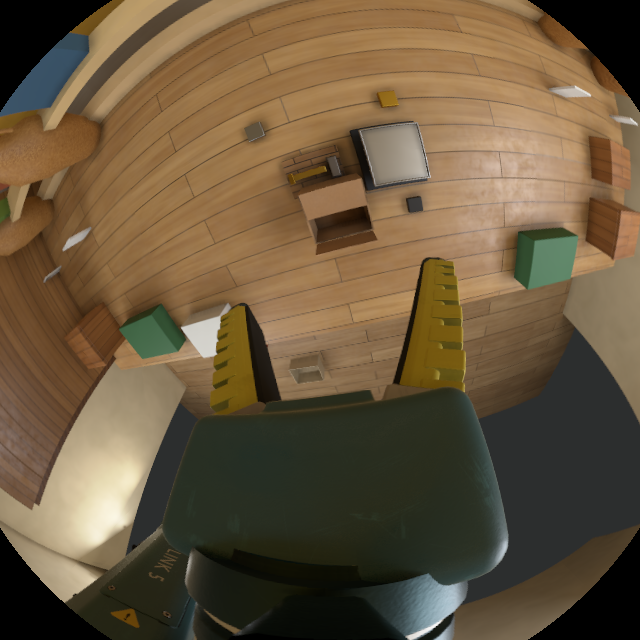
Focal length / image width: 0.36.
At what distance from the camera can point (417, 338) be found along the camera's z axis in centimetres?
7.4

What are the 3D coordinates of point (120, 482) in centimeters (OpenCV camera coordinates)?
(-202.7, 165.1, 127.0)

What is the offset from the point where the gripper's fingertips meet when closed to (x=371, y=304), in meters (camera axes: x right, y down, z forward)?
(0.177, -0.043, 0.676)

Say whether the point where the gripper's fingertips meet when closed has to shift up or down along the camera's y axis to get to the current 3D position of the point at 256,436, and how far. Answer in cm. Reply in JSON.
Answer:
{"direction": "down", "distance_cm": 4.1}

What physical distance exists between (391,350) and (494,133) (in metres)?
1.884

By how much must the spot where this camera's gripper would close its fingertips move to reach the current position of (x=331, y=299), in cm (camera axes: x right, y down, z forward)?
(3.2, -6.0, 67.4)

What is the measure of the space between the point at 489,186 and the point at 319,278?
26.42 inches

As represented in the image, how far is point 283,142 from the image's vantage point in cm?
50.5

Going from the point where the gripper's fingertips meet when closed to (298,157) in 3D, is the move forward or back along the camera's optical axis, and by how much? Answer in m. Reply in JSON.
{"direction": "forward", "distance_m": 0.384}

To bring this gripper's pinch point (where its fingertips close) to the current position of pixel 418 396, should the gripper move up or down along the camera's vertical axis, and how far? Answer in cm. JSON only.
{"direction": "down", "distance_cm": 3.0}

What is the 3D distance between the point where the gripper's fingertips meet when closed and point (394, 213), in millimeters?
606

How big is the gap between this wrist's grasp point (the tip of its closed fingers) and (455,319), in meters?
0.078

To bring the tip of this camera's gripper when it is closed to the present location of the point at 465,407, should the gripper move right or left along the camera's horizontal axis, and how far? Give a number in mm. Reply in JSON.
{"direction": "right", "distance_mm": 22}

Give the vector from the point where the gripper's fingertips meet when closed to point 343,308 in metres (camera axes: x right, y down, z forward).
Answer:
(0.076, -0.029, 0.694)

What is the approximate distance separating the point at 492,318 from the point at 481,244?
62.77 inches

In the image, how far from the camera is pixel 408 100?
0.396 m

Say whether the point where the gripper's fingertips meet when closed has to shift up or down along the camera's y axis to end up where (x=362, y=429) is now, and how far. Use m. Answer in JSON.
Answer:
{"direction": "down", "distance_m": 0.036}

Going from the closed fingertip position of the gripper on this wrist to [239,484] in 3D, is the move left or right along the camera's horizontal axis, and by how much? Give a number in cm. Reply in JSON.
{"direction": "left", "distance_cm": 2.7}

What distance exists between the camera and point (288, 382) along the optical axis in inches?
95.73

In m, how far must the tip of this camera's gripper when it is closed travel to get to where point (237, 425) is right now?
0.100
